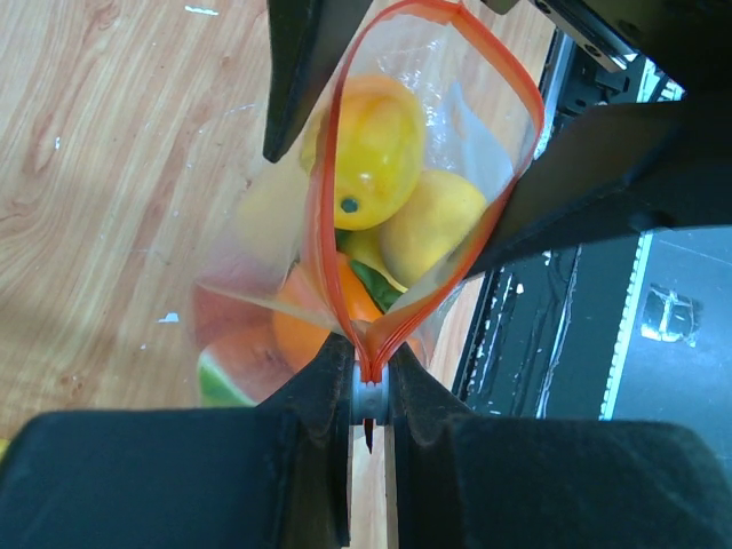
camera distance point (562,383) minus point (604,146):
261mm
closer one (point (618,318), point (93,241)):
point (93,241)
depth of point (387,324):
126mm
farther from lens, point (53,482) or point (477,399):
point (477,399)
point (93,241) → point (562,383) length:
388mm
